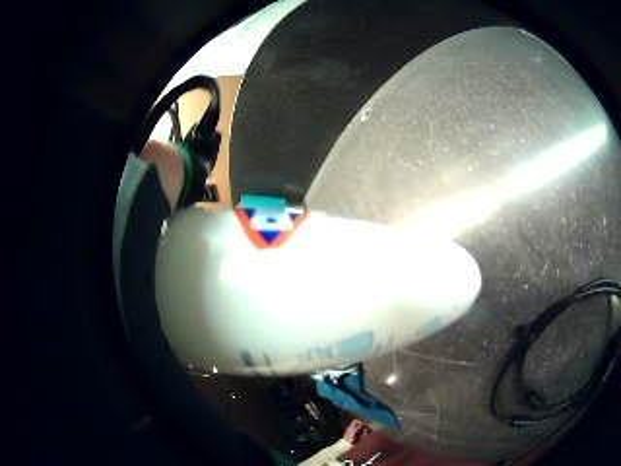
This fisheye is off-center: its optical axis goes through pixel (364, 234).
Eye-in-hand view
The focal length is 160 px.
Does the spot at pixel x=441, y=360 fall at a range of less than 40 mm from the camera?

No.

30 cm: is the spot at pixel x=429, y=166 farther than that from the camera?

No.

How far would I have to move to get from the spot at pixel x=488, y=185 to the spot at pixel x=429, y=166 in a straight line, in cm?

~5.7 cm.

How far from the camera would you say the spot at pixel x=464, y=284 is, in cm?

~7.5 cm.

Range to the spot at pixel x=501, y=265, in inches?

~3.1 in.

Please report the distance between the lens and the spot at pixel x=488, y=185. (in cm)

~8.9 cm.

